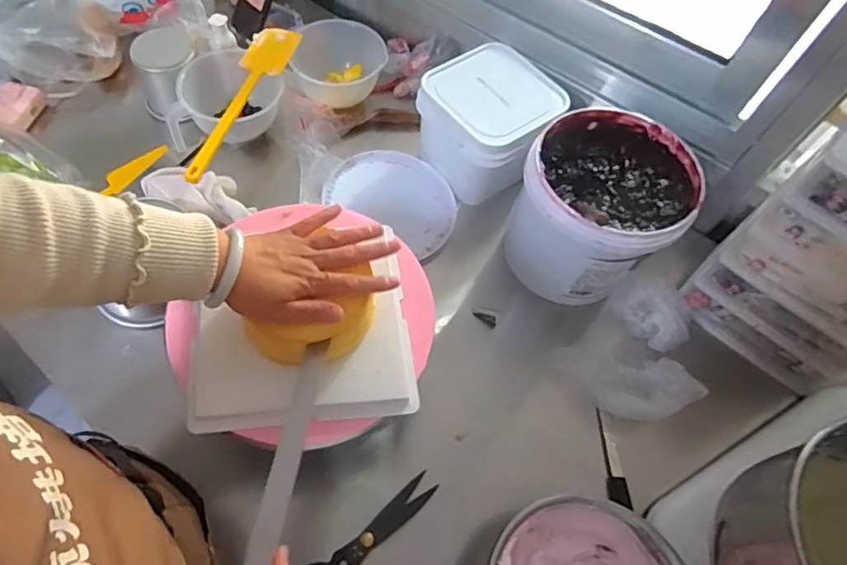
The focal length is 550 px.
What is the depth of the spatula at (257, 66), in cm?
81.3
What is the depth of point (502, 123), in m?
0.758
